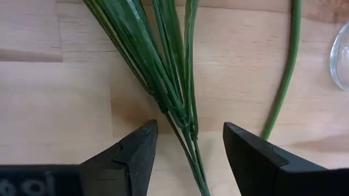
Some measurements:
<question>Is the lone stalk near (286, 71) positioned to the left or right of the gripper in this frame?</question>
<answer>right</answer>
<question>Robot, how far forward along the approach axis is the lone stalk near (286, 71) from your fingertips (centimetres)? Number only.</question>
<answer>2.1</answer>
